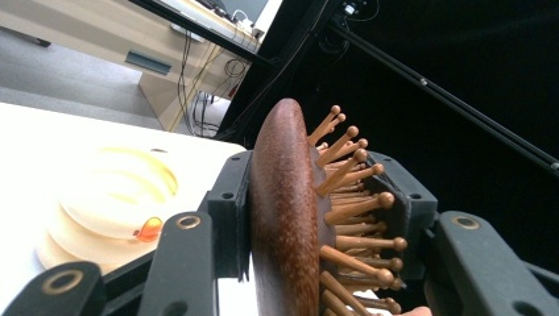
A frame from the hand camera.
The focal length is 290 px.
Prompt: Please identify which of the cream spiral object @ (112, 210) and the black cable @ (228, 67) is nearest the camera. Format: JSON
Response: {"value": "cream spiral object"}

